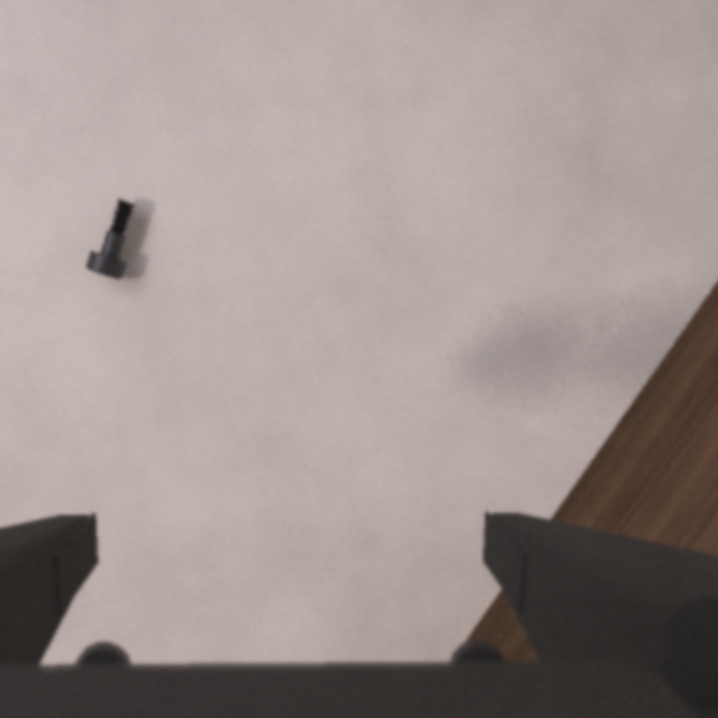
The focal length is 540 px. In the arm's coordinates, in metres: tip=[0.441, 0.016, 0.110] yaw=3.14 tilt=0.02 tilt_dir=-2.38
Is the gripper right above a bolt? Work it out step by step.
Bolt: pixel (113, 245)
Where the gripper would land: (286, 399)
Gap right in the image: about -0.071 m
Gap up in the image: about 0.067 m
Image right, in the arm's axes = (cos(yaw), sin(yaw)) = (cos(3.14), sin(3.14)) = (-1.000, 0.002)
Image up, in the arm's axes = (-sin(yaw), cos(yaw)) = (-0.002, -1.000)
Move = gap right * image right + gap up * image up = -0.071 * (-1.000, 0.002) + 0.067 * (-0.002, -1.000) = (0.071, -0.067) m
Target = tip + move = (0.441, 0.016) + (0.071, -0.067) = (0.512, -0.051) m
Distance to move = sqrt(0.071^2 + (-0.067)^2) = 0.098 m
Lined up (within 0.02 m)? 0.098 >= 0.02, so no
